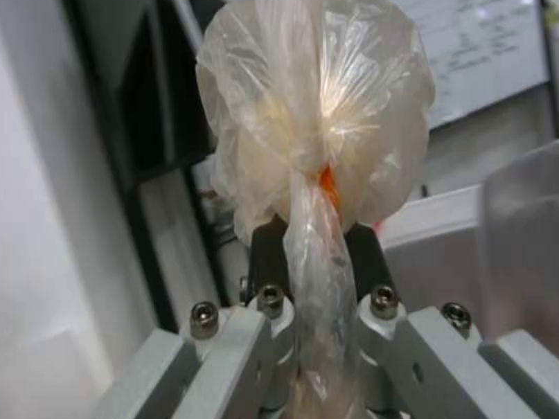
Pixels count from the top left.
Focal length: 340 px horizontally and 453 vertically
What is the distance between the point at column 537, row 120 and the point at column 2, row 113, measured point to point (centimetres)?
About 306.2cm
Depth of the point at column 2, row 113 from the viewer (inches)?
About 26.4in
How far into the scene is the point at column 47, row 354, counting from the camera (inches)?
About 28.0in
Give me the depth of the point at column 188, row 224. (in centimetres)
About 124.4cm
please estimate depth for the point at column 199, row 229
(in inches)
About 52.3in
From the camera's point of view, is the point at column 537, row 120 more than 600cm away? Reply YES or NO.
NO
